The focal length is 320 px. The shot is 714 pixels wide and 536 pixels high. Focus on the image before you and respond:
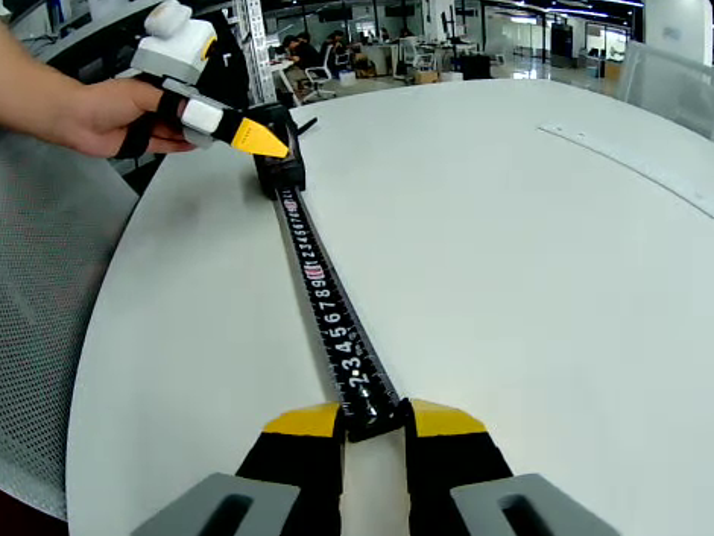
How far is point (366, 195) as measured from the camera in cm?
28.0

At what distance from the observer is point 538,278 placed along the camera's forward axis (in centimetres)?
17.6

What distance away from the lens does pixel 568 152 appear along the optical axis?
0.317 m

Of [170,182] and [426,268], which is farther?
[170,182]

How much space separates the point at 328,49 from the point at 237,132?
5373mm

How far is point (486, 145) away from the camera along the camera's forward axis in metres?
0.349

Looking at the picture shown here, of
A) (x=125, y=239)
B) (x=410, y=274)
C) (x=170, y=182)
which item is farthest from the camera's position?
(x=170, y=182)

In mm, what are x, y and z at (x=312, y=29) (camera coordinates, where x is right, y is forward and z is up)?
(-839, 4601, 4257)

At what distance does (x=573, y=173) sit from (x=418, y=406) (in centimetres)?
30.7

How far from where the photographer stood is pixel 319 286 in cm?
17.8

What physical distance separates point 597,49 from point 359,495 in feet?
23.458

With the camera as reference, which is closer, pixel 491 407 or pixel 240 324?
pixel 491 407

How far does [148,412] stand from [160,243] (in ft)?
0.601

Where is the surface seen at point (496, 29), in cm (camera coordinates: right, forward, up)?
(254.6, 432.7, 436.2)

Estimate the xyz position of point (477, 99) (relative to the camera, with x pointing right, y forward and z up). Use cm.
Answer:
(24.1, 55.1, 33.6)

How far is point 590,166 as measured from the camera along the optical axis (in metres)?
0.287

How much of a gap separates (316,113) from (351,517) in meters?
0.621

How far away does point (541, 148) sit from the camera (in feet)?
1.092

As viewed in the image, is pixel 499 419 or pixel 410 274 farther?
pixel 410 274

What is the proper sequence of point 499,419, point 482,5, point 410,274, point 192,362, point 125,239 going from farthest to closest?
point 482,5 → point 125,239 → point 410,274 → point 192,362 → point 499,419

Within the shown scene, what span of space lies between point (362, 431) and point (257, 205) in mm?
241

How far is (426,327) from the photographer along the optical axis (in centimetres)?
16.4

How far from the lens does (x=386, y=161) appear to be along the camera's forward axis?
1.097ft
